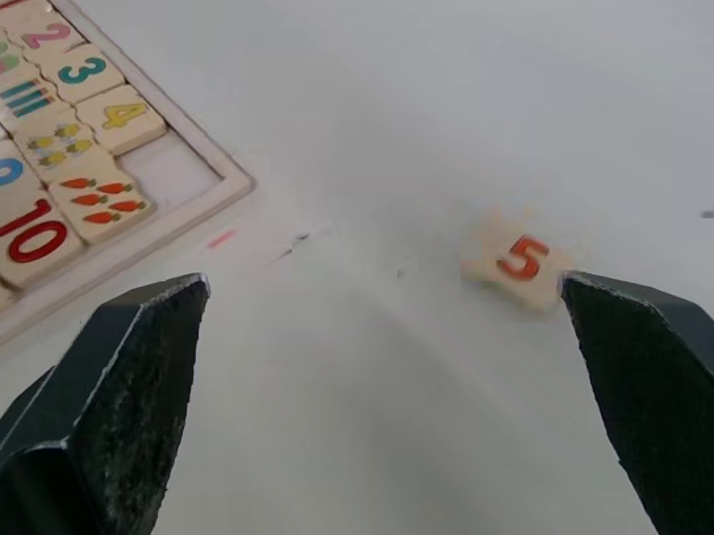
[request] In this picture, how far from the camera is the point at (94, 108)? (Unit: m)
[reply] about 0.216 m
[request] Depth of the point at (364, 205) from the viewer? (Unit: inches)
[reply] about 7.9 in
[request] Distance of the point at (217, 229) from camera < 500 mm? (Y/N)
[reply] Y
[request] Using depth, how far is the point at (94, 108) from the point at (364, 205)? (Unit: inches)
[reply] about 5.0 in
